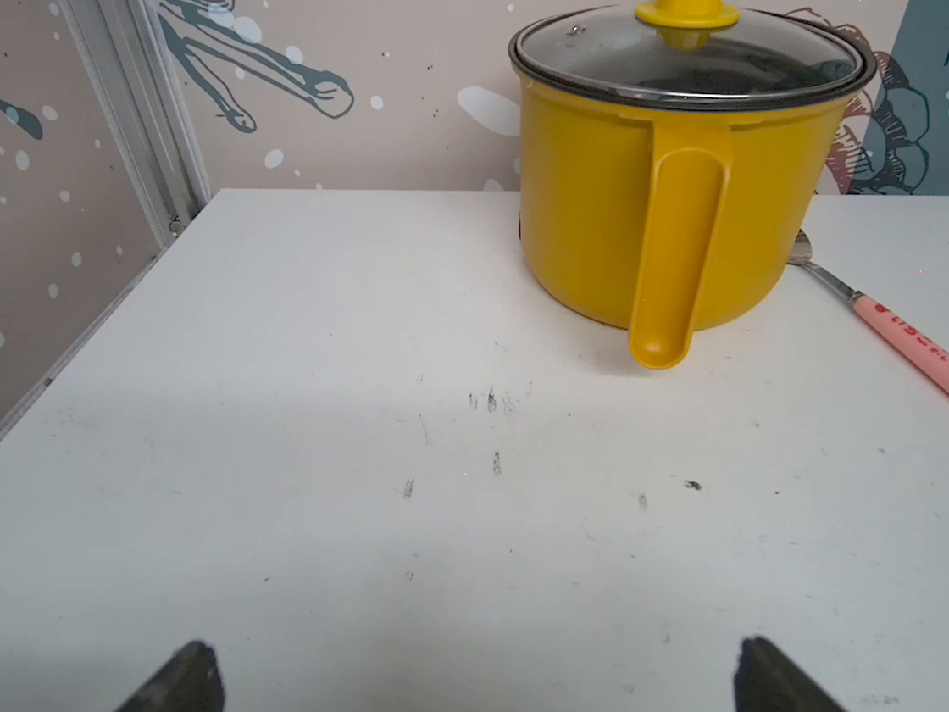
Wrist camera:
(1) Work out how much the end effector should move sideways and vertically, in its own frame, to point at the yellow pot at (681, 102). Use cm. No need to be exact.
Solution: 8 cm to the right / 6 cm up.
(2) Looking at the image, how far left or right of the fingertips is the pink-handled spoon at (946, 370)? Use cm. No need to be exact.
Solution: 23 cm to the right.
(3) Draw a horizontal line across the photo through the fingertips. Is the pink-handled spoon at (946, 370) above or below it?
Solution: Above.
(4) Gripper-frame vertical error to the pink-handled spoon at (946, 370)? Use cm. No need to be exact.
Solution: 5 cm down.
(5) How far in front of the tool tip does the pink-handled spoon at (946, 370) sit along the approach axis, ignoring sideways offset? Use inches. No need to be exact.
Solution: Approx. 7 in.
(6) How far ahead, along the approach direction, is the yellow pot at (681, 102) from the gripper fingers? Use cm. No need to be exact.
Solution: Approx. 18 cm.
